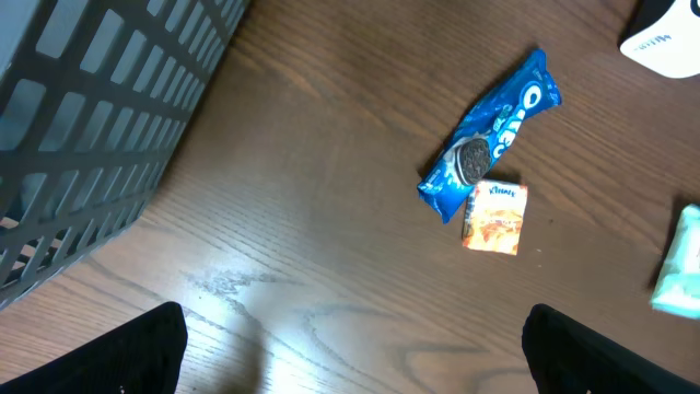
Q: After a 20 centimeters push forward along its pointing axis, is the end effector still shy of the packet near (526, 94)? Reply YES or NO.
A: YES
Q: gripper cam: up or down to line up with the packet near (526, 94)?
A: up
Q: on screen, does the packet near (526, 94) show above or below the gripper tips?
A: above
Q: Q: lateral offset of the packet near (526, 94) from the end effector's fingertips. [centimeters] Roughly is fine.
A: right by 17 centimeters
